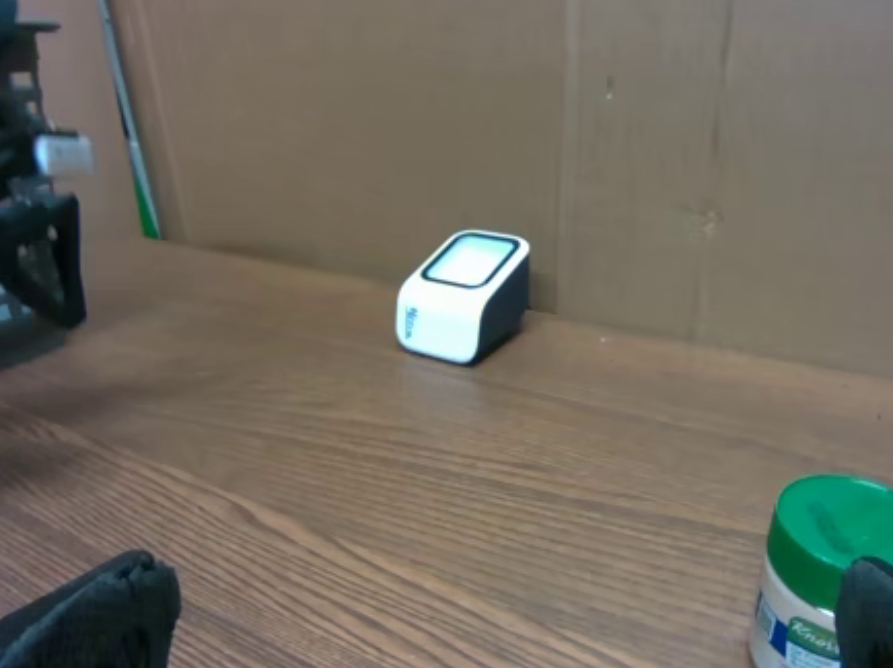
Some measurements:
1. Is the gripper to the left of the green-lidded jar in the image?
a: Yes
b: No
a: Yes
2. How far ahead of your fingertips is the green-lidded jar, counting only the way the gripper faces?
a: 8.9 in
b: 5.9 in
b: 5.9 in
